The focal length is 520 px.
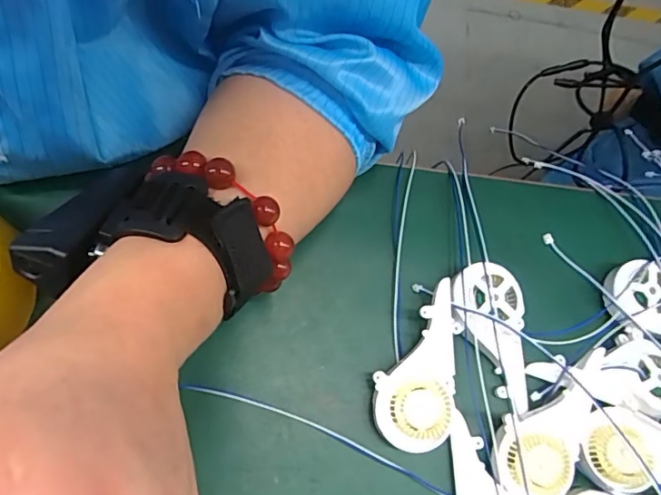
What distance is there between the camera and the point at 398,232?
322mm

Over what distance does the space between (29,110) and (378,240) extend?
0.199 meters

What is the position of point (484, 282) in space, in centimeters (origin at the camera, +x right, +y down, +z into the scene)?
(9.1, 2.1, 30.8)

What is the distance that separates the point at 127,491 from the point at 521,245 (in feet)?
0.834

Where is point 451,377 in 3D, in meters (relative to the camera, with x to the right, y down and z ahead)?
(0.068, 0.073, 0.291)

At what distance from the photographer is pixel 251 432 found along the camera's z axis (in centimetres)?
28.3

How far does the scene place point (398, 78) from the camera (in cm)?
27.0

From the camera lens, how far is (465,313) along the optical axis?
0.297 m

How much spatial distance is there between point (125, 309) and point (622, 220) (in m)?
0.316

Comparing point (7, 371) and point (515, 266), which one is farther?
point (515, 266)

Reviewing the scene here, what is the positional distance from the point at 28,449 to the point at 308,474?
6.65 inches

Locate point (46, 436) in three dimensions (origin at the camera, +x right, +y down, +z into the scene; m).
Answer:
(-0.080, 0.053, 0.144)

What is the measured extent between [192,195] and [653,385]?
10.97 inches

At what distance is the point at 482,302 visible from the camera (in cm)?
30.5

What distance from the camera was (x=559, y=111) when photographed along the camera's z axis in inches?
42.75

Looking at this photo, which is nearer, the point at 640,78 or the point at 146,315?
the point at 146,315

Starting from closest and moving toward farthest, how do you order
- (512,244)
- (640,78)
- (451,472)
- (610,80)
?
1. (451,472)
2. (512,244)
3. (640,78)
4. (610,80)

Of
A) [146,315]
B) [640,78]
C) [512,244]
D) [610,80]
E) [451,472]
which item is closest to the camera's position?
[146,315]

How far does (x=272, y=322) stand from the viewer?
30.0cm

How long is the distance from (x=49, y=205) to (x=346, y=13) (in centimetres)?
19.9

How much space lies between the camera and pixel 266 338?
29.7 centimetres

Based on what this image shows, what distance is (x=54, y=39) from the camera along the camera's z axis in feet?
0.676
